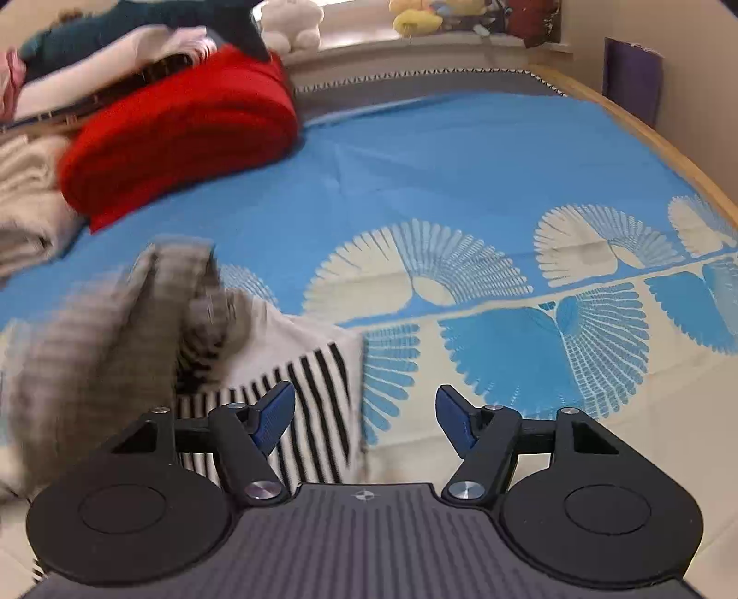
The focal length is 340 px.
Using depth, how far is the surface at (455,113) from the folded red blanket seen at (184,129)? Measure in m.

Approximately 0.574 m.

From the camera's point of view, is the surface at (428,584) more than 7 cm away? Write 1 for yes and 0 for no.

0

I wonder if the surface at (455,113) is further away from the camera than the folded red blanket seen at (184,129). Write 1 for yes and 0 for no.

1

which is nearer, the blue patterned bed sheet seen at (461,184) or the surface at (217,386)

I'd say the surface at (217,386).

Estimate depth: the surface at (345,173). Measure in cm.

About 56.2 cm from the camera.

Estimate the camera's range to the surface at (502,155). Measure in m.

Around 0.541 m.

